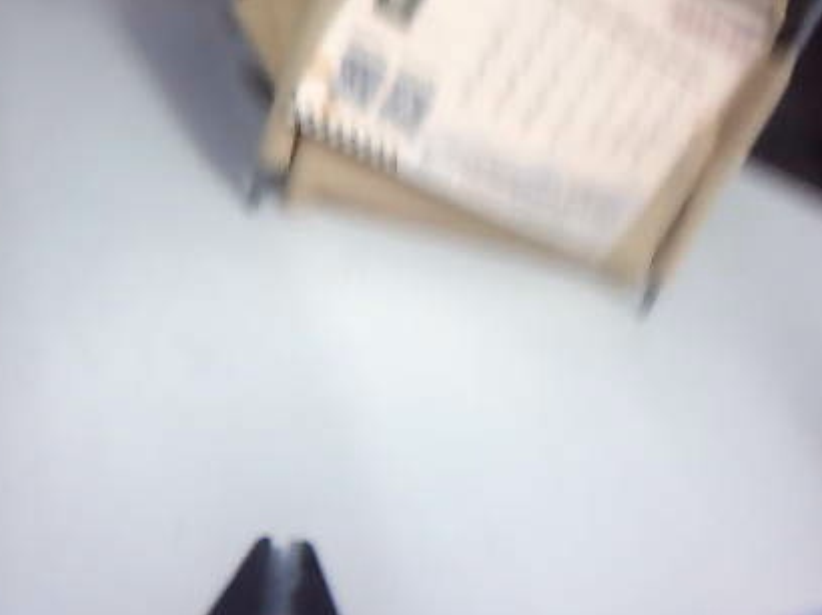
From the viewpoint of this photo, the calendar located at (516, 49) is 324 millimetres away.
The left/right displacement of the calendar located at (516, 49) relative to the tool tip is 58 millimetres to the right.
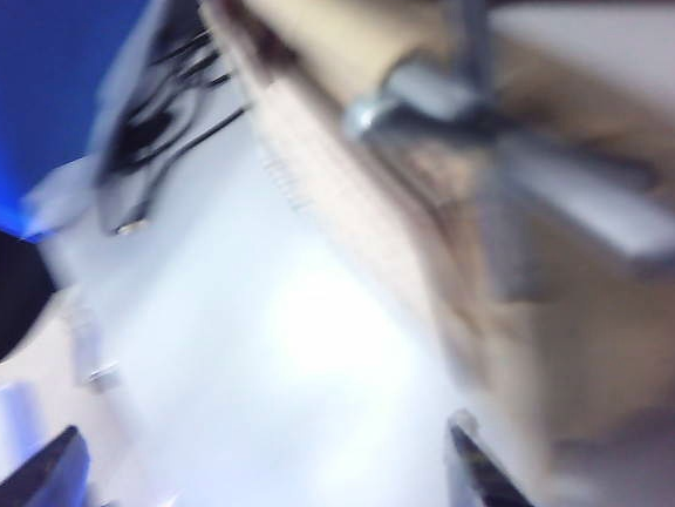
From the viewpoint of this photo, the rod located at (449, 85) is 89 millimetres away.
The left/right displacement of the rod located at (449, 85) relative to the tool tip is 31 millimetres to the right.
